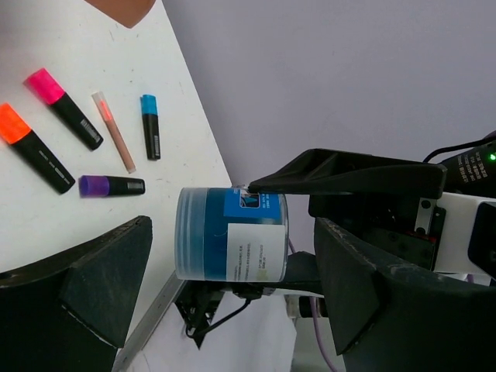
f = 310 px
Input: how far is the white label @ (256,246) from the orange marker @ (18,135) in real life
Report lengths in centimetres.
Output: I'd say 27.5 cm.
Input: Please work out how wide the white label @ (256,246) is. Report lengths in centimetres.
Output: My estimate is 3.5 cm.
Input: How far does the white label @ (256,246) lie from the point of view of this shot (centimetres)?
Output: 18.4 cm from the camera.
